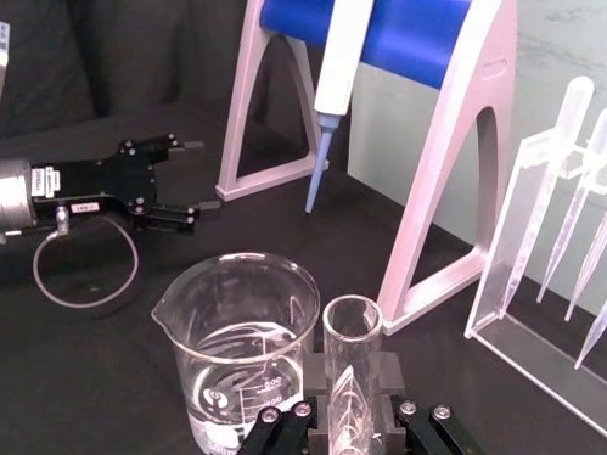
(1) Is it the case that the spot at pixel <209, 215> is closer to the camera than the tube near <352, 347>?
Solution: no
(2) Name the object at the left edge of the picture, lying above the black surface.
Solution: A black robot gripper
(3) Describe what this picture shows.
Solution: A gripper holds a clear glass tube beside a glass beaker of clear liquid on a black surface, with a pipette on a stand, a rack of clear plastic droppers and another robot gripper nearby.
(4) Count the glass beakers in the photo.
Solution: One beaker
